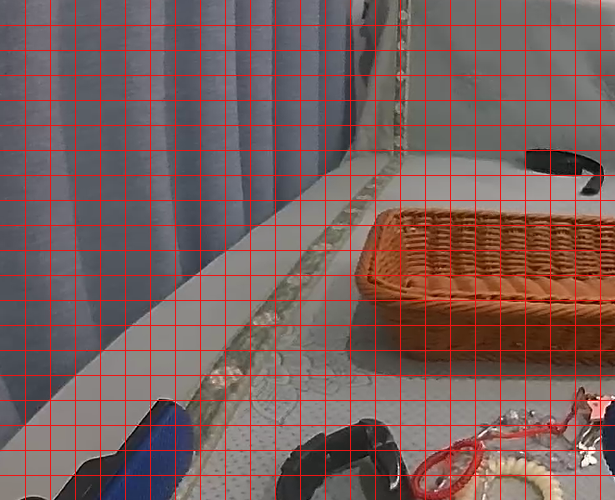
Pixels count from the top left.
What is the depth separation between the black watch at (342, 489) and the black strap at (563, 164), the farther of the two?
0.793 metres
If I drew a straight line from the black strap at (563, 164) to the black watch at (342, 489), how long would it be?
1.018 metres
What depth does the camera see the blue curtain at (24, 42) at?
0.377 metres
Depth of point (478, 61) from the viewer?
1.171 metres
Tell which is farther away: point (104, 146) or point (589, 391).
point (104, 146)
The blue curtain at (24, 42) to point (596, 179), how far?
0.993 metres
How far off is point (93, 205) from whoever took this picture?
0.519 metres
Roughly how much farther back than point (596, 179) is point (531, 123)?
0.231 metres
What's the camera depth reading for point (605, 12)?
1.056 metres
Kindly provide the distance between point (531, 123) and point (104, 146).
1.006 metres
